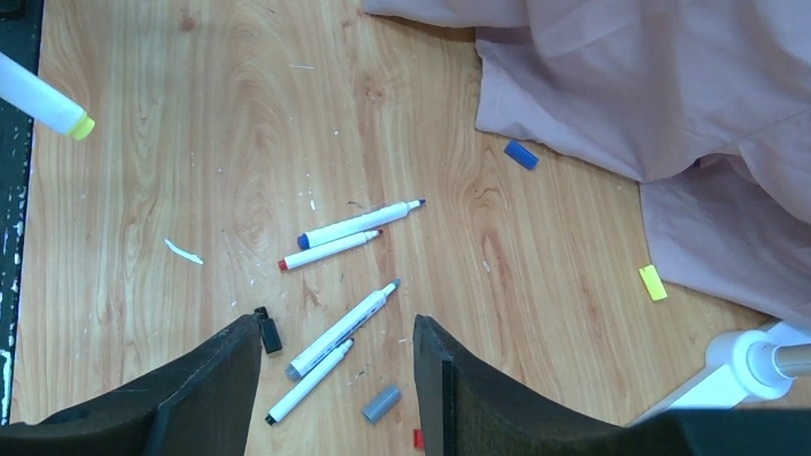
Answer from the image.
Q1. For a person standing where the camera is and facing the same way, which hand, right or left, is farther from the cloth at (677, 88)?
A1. left

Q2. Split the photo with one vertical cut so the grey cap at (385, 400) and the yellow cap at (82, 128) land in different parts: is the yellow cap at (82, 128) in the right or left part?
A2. left

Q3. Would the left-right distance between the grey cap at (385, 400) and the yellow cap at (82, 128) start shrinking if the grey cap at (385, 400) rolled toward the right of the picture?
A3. no

